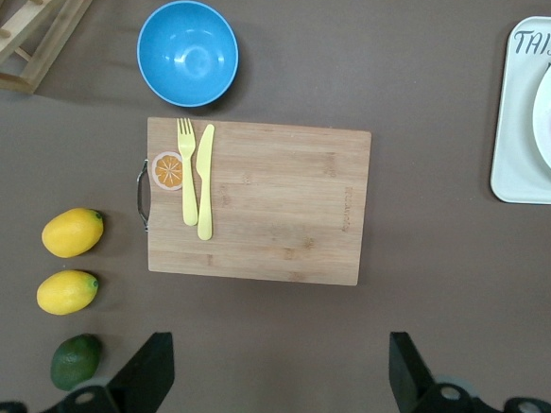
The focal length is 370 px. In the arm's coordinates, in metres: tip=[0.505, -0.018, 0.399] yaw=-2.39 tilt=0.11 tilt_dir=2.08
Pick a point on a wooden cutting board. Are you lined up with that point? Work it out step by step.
Wooden cutting board: pixel (288, 183)
Spot straight below the gripper: (305, 192)
Gap right in the picture: about -0.025 m
Gap up in the picture: about 0.013 m
Picture right, in the arm's axes = (cos(yaw), sin(yaw)) = (cos(-2.39), sin(-2.39)) = (-0.731, -0.683)
Picture up, in the arm's axes = (-sin(yaw), cos(yaw)) = (0.683, -0.731)
Move = gap right * picture right + gap up * picture up = -0.025 * (-0.731, -0.683) + 0.013 * (0.683, -0.731) = (0.027, 0.008) m
Target = tip + move = (0.505, -0.018) + (0.027, 0.008) = (0.532, -0.010) m
Distance to move = sqrt(0.027^2 + 0.008^2) = 0.028 m
Lined up (within 0.02 m)? 0.028 >= 0.02, so no
